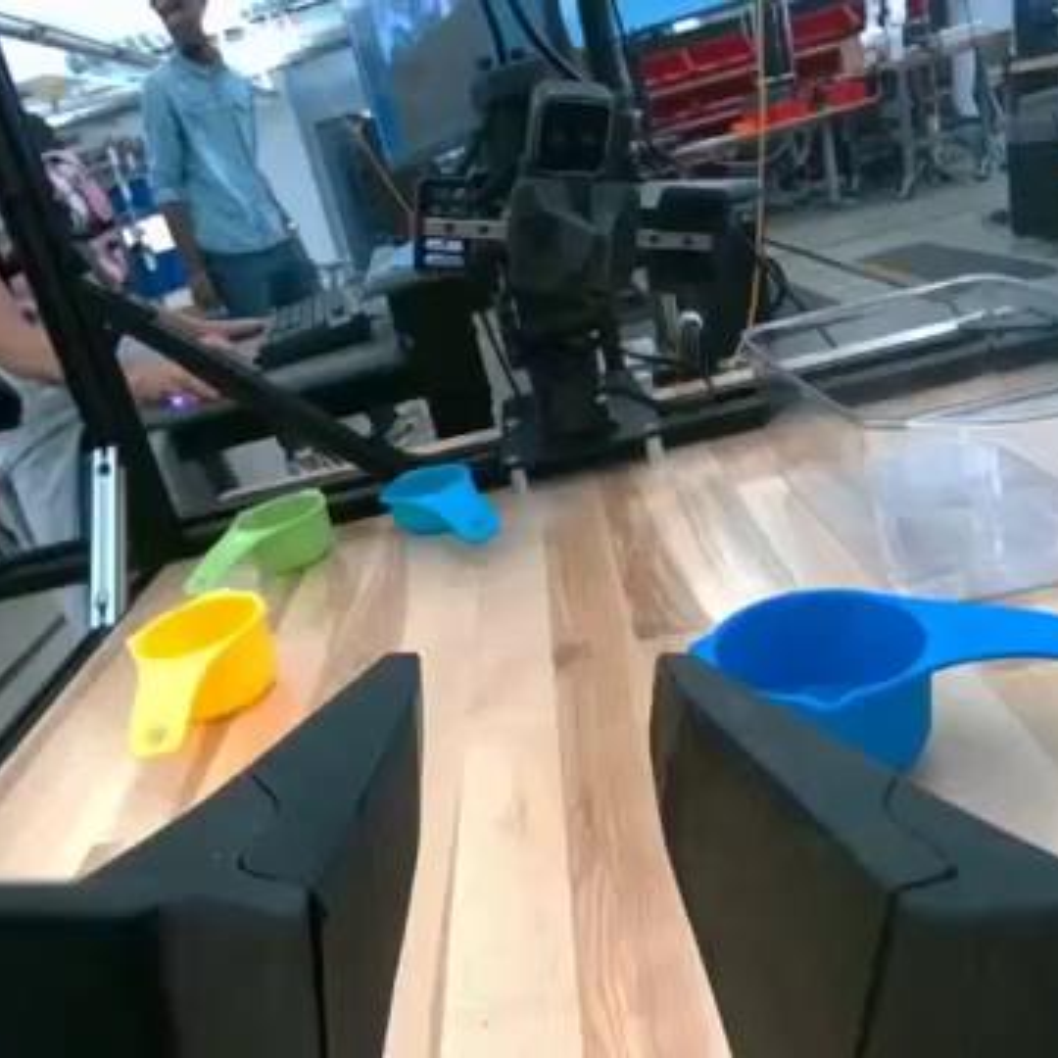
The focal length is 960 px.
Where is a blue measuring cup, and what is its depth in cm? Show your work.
Location: (436, 504)
Endpoints: (386, 504), (489, 504)
Apparent size = 489 - 386 = 103 px
Real size ≈ 7.7 cm
Distance = focal length * real size / apparent size = 960 * 7.7 / 103 = 71.8 cm
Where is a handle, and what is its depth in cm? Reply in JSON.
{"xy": [980, 633], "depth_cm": 33.3}
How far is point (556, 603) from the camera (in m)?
0.523
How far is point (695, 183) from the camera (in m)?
0.574
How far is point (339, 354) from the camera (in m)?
1.098
